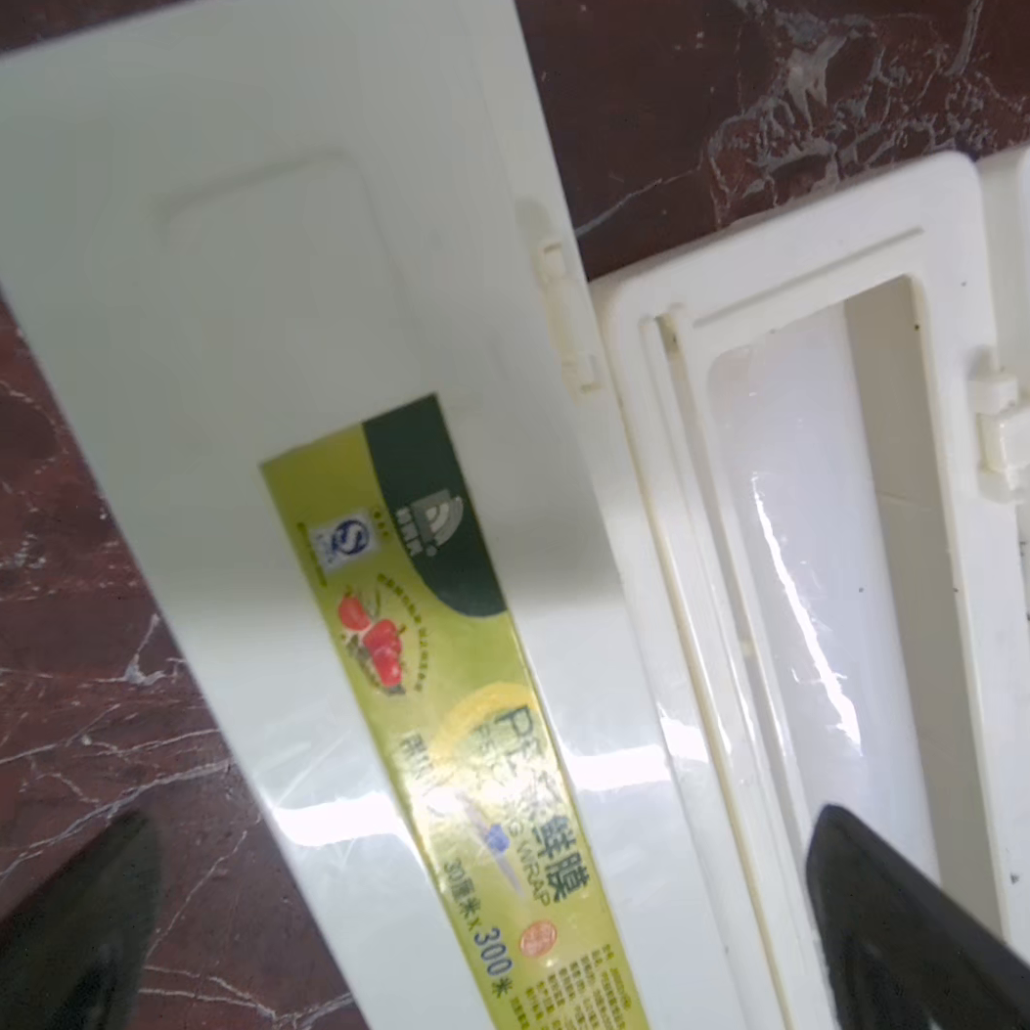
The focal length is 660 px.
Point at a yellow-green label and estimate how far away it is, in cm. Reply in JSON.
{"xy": [358, 489], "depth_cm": 10.7}
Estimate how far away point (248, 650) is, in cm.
10.7
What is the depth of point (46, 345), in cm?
9.2
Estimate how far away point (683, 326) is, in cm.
13.0
